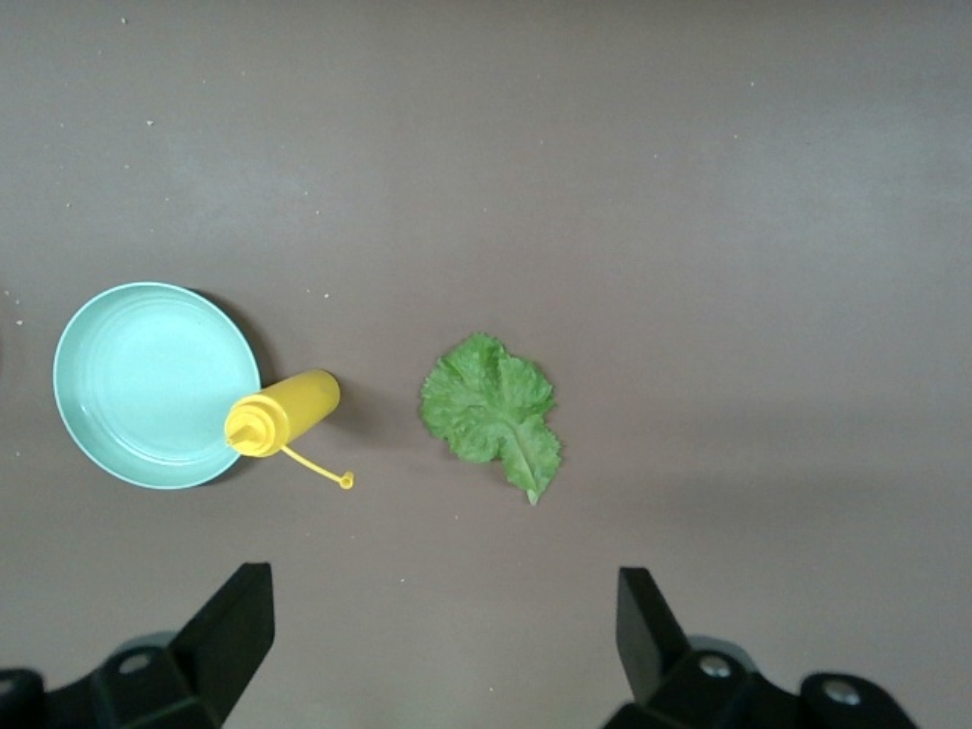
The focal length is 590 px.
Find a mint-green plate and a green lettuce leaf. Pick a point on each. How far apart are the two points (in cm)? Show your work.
Mint-green plate: at (154, 381), depth ≈ 56.8 cm
Green lettuce leaf: at (489, 410), depth ≈ 55.3 cm
Difference across the image ≈ 32.8 cm
Depth difference = 56.8 - 55.3 = 1.5 cm
Total distance = √(difference across the image² + depth difference²) = √(32.8² + 1.5²) = 32.8 cm
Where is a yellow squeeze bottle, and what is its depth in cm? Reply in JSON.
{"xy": [281, 413], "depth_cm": 42.5}
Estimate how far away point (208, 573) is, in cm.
60.2
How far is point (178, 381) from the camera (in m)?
0.567
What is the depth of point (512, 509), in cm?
57.9
